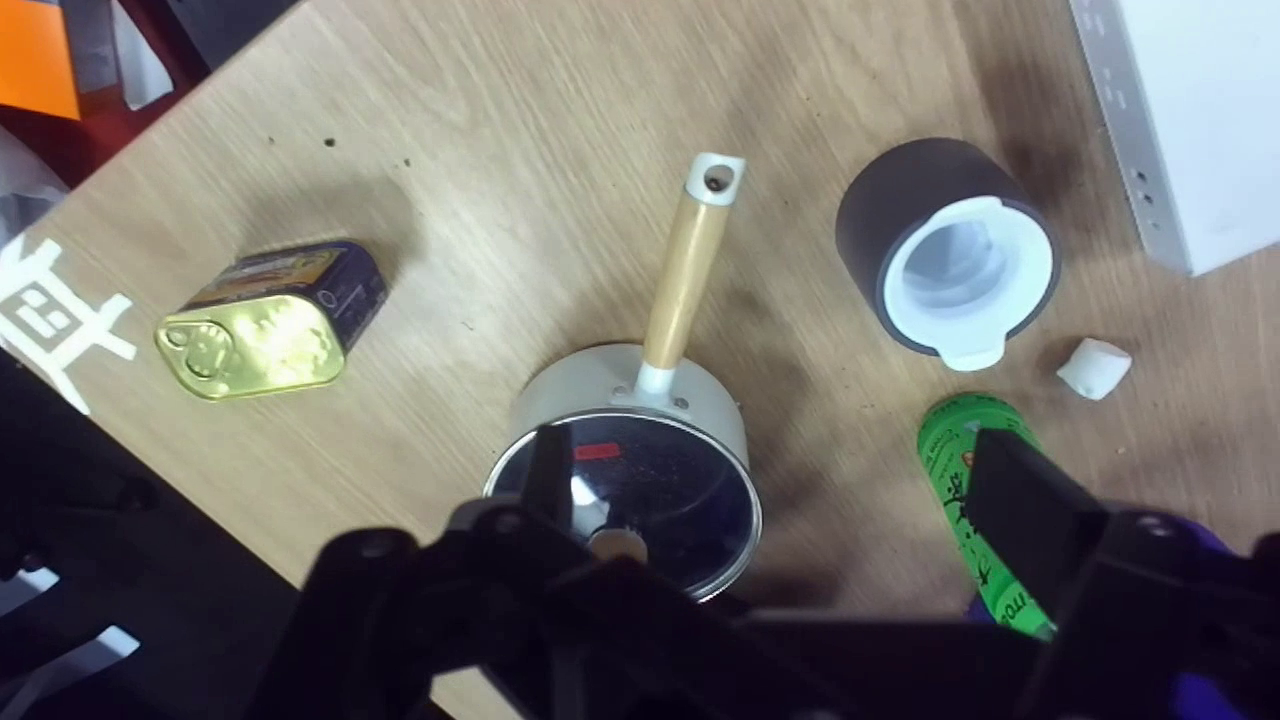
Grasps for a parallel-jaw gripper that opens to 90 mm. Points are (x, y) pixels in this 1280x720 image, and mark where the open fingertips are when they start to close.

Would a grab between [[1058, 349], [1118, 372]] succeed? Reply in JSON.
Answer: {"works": true}

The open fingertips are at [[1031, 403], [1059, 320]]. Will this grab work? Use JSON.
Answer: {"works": false, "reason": "misses"}

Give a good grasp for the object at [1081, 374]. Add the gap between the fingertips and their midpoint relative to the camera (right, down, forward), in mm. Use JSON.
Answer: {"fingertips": [[1075, 402], [1099, 318]], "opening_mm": 62, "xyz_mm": [282, -2, 464]}

